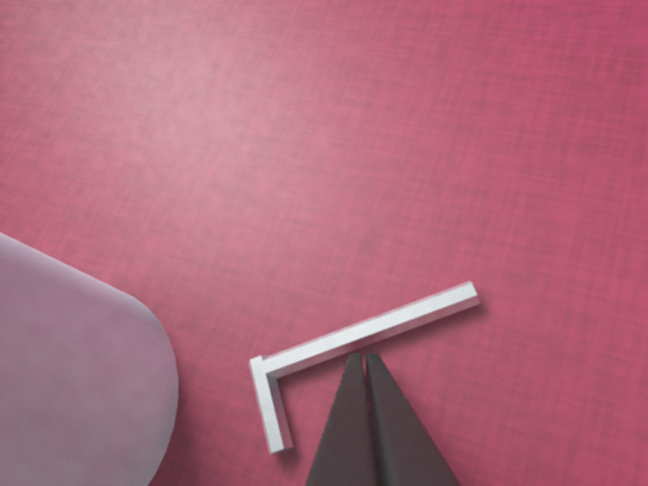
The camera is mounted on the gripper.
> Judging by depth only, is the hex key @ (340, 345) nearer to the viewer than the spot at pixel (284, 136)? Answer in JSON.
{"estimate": true}
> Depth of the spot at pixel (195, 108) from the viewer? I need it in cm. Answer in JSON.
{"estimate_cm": 17.9}
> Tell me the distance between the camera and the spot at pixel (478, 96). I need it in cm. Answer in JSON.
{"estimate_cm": 15.2}
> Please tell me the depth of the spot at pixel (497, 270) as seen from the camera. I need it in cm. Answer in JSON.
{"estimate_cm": 13.3}
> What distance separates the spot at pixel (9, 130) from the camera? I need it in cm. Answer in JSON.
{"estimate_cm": 20.0}
